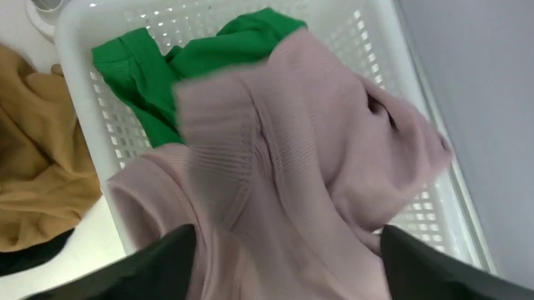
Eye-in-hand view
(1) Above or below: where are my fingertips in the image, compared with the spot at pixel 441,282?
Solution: above
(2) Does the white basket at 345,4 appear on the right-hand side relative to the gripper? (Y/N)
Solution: Y
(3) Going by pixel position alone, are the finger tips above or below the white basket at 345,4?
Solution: below
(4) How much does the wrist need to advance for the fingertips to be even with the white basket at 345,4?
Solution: 26.1 centimetres
